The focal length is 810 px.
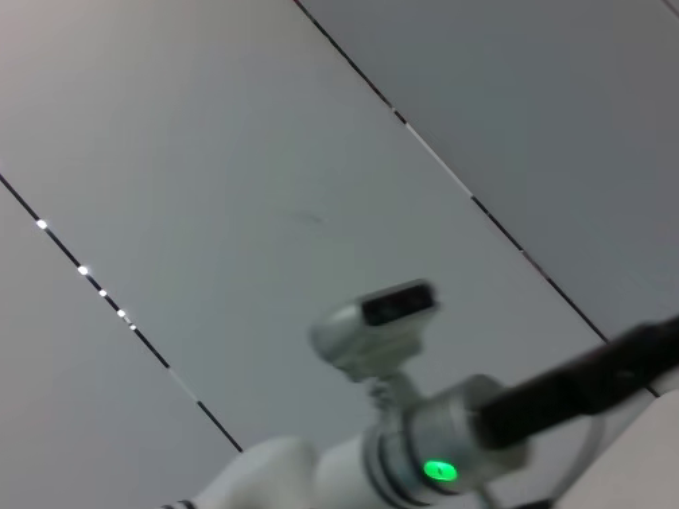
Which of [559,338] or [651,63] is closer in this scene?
[651,63]

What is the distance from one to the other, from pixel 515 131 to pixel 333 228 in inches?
9.37

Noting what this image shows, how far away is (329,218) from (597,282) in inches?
12.01

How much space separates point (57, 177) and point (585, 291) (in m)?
0.60

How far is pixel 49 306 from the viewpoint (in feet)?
2.90

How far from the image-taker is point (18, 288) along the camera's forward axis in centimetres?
88.1

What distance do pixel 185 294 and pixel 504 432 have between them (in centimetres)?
53.4

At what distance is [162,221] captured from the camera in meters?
0.93

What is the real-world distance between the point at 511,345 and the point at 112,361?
1.484 feet

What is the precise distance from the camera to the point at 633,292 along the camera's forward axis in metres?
0.85

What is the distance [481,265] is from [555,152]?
19.8 centimetres

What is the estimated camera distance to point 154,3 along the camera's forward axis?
0.96 m

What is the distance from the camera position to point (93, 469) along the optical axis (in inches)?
33.67

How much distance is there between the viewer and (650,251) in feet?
2.60

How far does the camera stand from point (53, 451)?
851 mm

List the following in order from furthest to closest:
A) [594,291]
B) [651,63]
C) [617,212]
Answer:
1. [594,291]
2. [617,212]
3. [651,63]

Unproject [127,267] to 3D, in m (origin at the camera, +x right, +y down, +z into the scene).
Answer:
(-0.237, 0.014, 0.908)

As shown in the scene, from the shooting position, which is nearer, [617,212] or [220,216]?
[617,212]

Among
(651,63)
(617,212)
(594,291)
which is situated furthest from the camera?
(594,291)

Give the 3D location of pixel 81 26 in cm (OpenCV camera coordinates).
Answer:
(-29.7, -26.3, 94.9)

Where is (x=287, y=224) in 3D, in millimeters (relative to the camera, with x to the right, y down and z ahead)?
(-60, -35, 945)

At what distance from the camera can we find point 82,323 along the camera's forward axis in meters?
0.89
